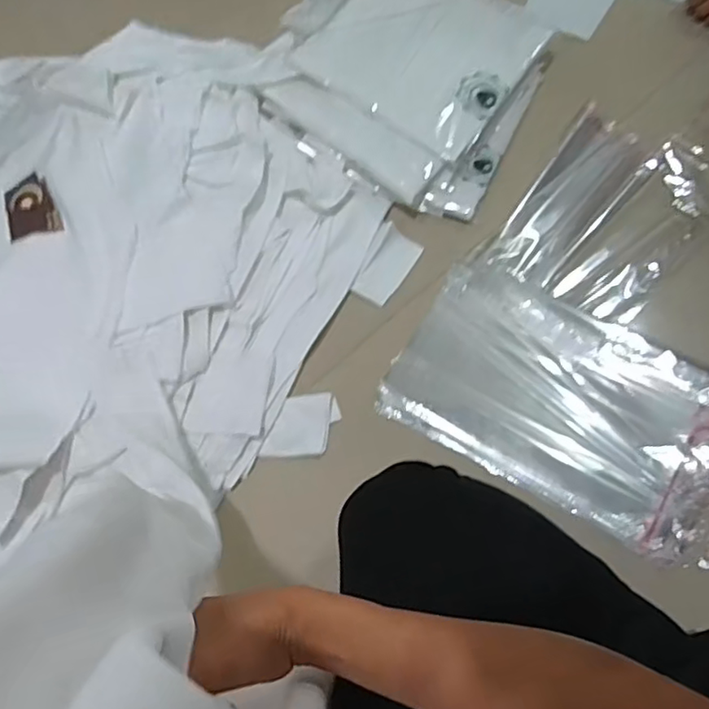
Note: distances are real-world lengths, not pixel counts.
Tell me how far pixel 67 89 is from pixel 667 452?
0.84 metres

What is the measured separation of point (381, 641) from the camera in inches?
15.16

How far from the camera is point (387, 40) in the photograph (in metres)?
0.93

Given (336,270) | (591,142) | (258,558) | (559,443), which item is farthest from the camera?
(591,142)

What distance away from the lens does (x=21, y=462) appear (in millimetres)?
639

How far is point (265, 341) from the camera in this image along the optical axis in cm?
78.4

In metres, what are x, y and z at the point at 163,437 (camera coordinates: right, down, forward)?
(-0.203, 0.094, 0.684)

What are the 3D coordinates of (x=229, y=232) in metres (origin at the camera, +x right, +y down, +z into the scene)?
(-0.150, -0.141, 0.813)

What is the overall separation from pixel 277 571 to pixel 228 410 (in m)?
0.19

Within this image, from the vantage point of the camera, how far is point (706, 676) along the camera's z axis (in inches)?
20.60

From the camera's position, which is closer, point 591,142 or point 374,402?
point 374,402

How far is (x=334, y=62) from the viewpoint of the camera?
36.00 inches

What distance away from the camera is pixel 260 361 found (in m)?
0.77

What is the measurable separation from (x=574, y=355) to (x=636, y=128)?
0.39 meters

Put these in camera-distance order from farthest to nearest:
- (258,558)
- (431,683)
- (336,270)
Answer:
(336,270)
(258,558)
(431,683)

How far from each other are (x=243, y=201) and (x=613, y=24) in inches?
26.66

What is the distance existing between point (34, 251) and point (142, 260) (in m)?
0.12

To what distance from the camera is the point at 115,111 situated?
2.704 feet

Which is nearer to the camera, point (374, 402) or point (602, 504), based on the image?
point (602, 504)

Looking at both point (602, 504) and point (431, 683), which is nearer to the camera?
point (431, 683)

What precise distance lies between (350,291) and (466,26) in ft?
1.34

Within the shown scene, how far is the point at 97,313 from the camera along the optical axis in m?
0.75

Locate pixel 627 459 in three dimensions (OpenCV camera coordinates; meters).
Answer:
(0.319, 0.125, 0.709)
